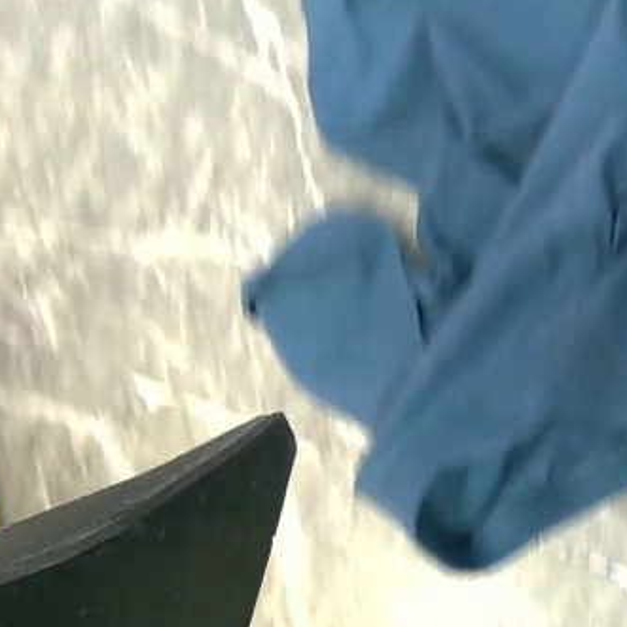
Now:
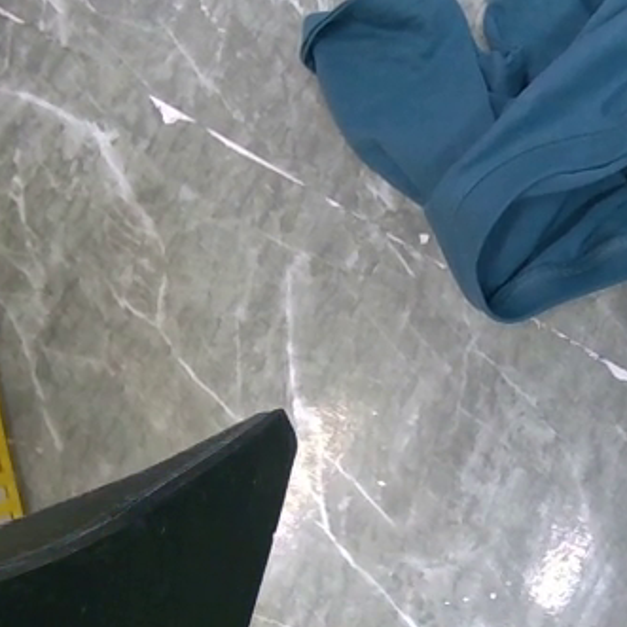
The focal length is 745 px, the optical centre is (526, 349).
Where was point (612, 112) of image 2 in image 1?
[523, 357]
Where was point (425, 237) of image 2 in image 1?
hidden
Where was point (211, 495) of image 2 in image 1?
on the gripper
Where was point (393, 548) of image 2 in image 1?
out of view
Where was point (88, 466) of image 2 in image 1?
out of view
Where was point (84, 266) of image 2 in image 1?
hidden
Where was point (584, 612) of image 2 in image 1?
out of view
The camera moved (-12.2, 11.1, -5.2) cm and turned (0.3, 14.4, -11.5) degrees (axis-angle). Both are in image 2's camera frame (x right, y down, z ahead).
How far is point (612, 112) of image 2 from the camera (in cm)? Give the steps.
Same point in image 1: (523, 357)
Lens distortion: small
Corrected for the turn = (523, 357) rotated by (-0.3, -14.4, 11.5) degrees = (331, 341)
Disparity in x = 331 - 612 = -281 px
Pixels from centre = 331 - 526 = -195 px
Depth = (focal length * move right - pixels from centre * move ahead) / disparity = (745 * (-12.2) - (-195) * (-5.2)) / (-281) = (-9089 - 1014) / (-281) = -10103 / (-281) = 36.0 cm
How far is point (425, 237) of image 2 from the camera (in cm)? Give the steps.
Same point in image 1: hidden, so can't triangulate
Depth by eye: about 43.4 cm
